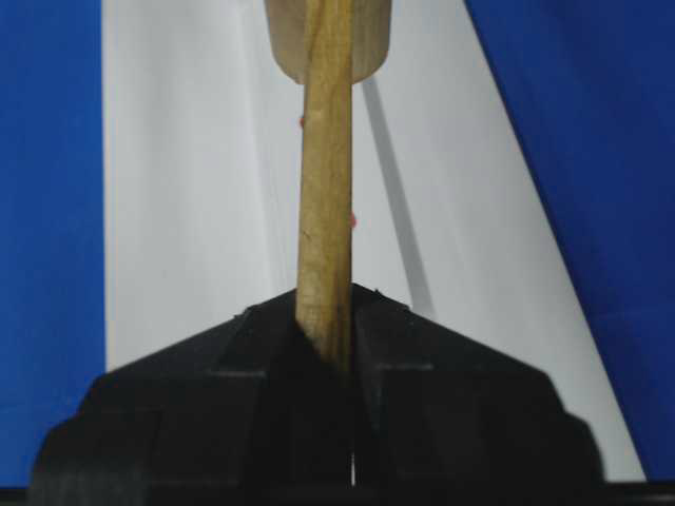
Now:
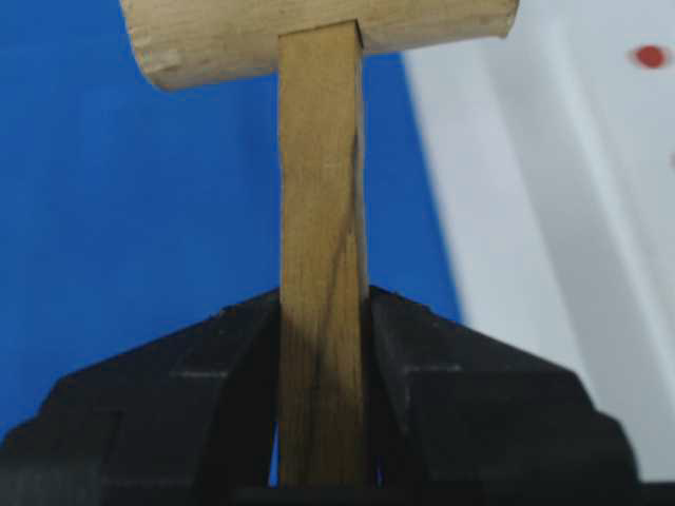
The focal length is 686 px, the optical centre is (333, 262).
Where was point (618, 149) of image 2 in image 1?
[252, 129]
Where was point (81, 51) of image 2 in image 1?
out of view
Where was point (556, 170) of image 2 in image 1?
[203, 144]
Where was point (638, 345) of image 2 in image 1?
[241, 283]
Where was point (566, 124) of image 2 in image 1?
[218, 108]
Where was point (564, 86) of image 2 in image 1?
[222, 78]
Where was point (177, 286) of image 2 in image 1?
out of view
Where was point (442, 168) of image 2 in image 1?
[107, 137]
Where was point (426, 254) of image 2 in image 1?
[77, 206]
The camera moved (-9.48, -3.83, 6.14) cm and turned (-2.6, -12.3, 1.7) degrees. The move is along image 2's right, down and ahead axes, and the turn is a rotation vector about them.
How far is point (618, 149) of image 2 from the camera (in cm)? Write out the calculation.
Same point in image 1: (252, 129)
Lens distortion: small
With the camera's turn undone = (252, 129) rotated by (2.6, 12.3, -1.7) degrees = (395, 97)
Parallax in x = 395 - 618 = -223 px
Pixels from centre = 395 - 333 = 62 px
Depth = (focal length · move right - pixels from centre · move ahead) / parallax = (686 · (-9.48) - 62 · 6.14) / (-223) = (-6503.28 - 380.68) / (-223) = -6883.96 / (-223) = 30.9 cm
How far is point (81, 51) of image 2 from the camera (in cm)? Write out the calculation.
Same point in image 1: out of view, so can't triangulate
Estimated depth ≈ 38.3 cm
